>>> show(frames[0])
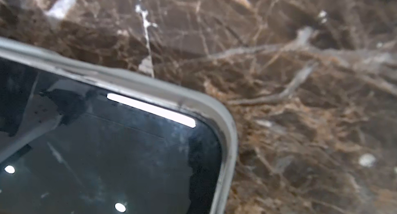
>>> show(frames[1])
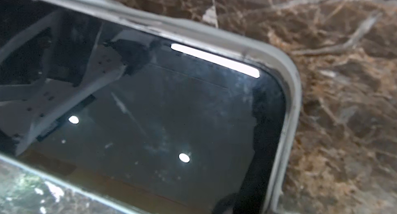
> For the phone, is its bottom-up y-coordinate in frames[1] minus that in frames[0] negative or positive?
positive
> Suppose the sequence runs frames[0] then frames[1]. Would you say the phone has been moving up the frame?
yes
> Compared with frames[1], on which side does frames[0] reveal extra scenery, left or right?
right
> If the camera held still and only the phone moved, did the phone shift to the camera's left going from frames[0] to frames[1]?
no
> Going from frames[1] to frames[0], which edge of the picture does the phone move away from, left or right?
right
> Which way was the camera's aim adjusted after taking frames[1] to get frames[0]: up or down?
up
